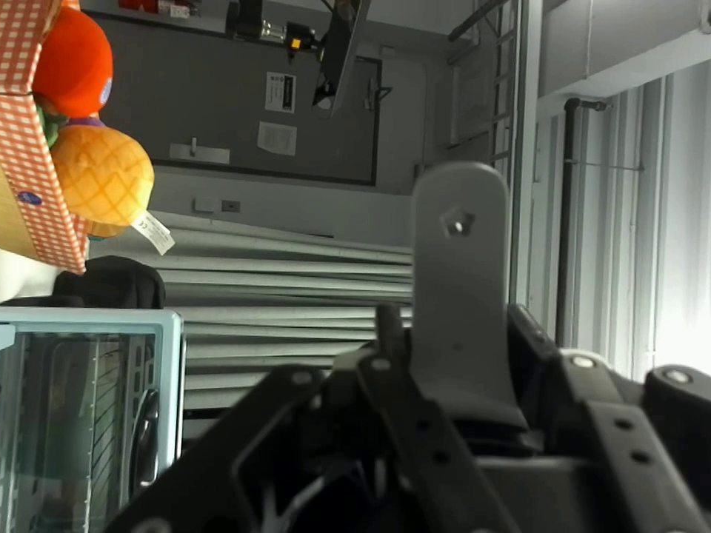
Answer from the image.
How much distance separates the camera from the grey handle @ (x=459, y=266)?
The grey handle @ (x=459, y=266) sits about 0.15 m away.
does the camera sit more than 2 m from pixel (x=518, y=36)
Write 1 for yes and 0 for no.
1
